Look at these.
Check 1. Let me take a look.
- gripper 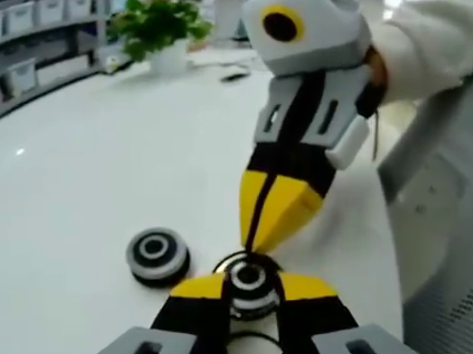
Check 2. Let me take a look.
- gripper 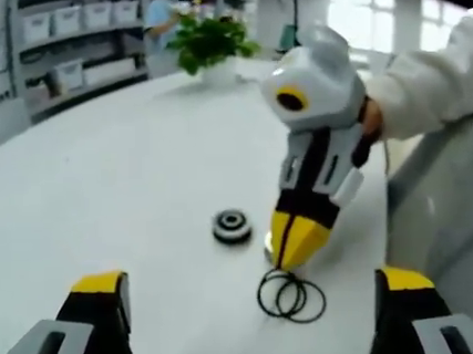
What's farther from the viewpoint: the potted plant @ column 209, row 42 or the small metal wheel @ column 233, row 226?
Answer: the potted plant
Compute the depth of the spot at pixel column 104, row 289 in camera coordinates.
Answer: 0.081m
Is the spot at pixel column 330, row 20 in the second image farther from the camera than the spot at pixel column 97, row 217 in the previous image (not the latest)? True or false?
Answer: true
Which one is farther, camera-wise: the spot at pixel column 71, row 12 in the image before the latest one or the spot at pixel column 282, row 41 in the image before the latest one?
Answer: the spot at pixel column 71, row 12 in the image before the latest one
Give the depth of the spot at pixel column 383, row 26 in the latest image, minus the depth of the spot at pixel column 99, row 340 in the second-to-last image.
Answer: 3.151m
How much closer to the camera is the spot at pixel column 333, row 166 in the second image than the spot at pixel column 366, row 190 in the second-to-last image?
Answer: 0.043m
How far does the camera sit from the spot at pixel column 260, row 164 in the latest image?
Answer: 0.379m
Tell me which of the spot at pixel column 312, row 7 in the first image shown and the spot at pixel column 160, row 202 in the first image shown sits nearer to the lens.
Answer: the spot at pixel column 312, row 7 in the first image shown
